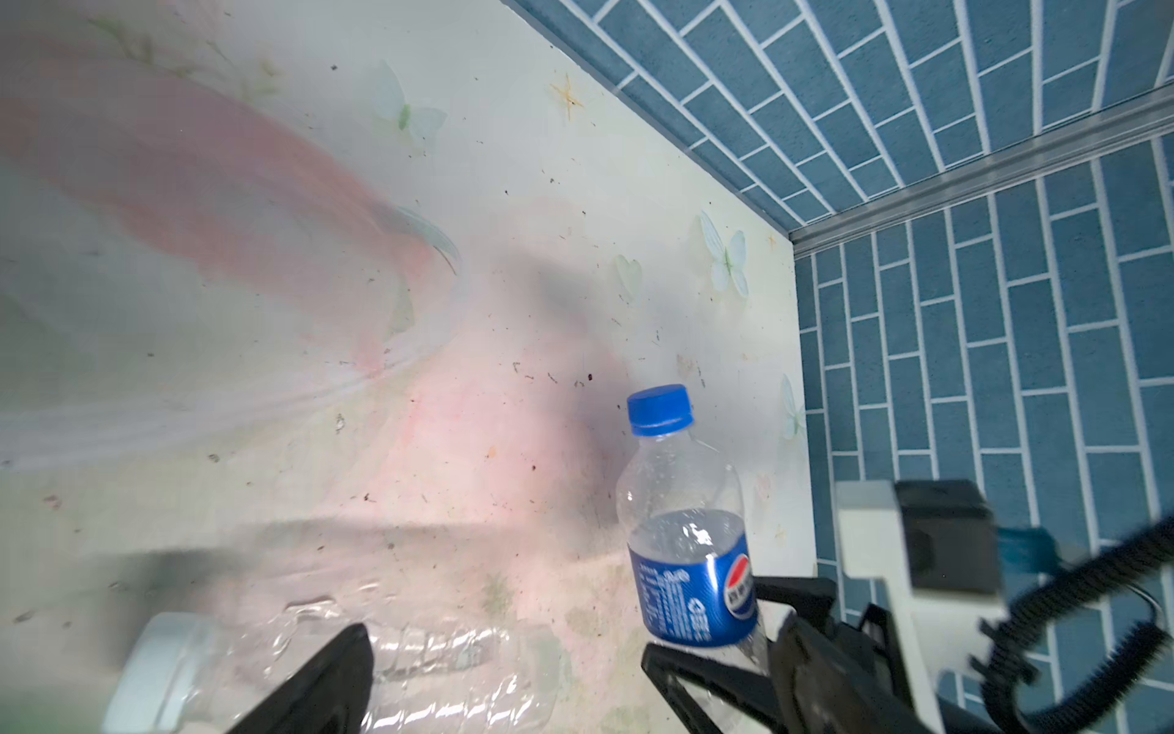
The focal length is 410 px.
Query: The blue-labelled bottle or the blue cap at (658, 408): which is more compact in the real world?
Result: the blue cap
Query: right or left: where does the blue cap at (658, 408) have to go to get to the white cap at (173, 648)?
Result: left
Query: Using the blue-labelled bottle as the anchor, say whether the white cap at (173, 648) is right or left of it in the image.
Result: left
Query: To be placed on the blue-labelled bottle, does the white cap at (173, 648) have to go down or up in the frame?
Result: up
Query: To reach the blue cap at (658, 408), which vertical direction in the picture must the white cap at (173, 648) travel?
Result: up
